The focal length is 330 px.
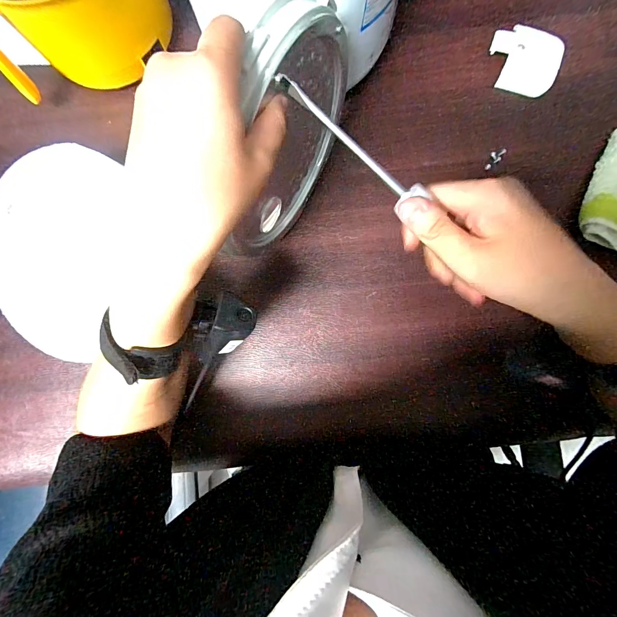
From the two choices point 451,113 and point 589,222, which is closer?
point 589,222

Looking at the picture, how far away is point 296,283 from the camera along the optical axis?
14.83 inches

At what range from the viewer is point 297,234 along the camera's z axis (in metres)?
0.38

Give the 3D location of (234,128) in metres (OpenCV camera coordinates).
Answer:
(-0.036, -0.088, 0.162)

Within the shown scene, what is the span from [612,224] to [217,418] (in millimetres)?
468

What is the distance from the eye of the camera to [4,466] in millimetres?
369

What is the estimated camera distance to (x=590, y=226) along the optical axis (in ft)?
1.16

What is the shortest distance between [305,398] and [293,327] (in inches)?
3.11

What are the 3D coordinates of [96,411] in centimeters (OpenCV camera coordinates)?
(-16.8, 8.2, 26.3)

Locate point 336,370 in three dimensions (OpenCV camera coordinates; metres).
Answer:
(0.031, 0.069, 0.367)

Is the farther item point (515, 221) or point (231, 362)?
point (231, 362)

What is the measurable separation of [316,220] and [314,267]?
0.06 metres

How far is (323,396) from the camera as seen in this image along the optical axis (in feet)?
1.20

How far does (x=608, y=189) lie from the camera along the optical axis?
1.152 feet

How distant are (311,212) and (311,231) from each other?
0.02m

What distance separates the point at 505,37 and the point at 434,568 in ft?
1.68

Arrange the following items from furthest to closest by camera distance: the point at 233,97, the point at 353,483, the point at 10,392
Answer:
the point at 10,392, the point at 353,483, the point at 233,97

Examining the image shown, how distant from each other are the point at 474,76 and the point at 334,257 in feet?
0.91

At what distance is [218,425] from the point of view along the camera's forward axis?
368 mm

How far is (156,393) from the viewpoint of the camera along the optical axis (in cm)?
25.8

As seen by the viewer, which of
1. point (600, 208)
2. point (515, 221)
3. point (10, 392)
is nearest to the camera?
point (515, 221)

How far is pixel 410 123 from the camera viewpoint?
39.0 cm

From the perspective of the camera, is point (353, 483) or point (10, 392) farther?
point (10, 392)
